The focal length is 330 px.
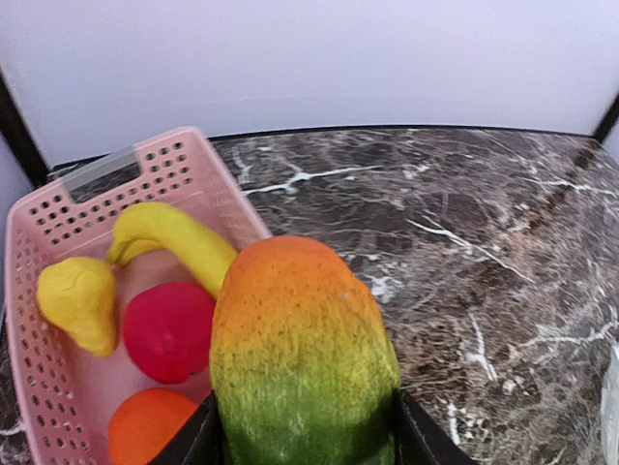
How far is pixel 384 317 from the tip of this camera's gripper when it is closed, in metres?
0.208

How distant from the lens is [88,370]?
0.231m

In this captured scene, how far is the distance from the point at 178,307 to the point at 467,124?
546mm

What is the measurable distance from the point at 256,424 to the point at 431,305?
260 mm

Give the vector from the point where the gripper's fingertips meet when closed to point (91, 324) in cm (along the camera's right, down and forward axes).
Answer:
(-16.9, 1.8, 12.9)

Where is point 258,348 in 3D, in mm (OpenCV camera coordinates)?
(-11, 30, 84)

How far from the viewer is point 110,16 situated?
0.280 meters

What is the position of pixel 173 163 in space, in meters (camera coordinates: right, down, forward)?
(-0.129, -0.071, 0.314)

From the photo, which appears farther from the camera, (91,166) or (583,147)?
(583,147)

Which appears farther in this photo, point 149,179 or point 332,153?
point 332,153

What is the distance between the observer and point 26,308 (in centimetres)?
20.0

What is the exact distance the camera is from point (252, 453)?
2.85 inches

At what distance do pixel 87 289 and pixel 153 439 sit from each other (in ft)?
0.422

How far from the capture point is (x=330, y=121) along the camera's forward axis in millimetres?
473

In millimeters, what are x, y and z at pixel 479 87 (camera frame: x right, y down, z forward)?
(295, -241, 458)

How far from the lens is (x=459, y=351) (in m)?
0.267

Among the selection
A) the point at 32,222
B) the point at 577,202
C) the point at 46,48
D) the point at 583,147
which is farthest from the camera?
the point at 583,147

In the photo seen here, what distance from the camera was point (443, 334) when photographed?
10.92 inches

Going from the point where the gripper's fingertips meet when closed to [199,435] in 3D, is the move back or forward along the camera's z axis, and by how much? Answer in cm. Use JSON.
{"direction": "back", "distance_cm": 2.4}

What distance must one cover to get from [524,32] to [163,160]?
556 millimetres

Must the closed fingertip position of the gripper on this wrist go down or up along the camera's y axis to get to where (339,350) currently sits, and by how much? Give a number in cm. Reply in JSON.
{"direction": "up", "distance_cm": 2.3}

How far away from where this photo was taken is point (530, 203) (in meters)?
0.391

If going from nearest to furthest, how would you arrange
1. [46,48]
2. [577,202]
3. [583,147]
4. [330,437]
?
[330,437]
[46,48]
[577,202]
[583,147]

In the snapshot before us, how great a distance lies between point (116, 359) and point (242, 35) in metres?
0.370

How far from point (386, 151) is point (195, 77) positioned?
26.8 centimetres

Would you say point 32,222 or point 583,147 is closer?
point 32,222

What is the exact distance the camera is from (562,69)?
43.5 cm
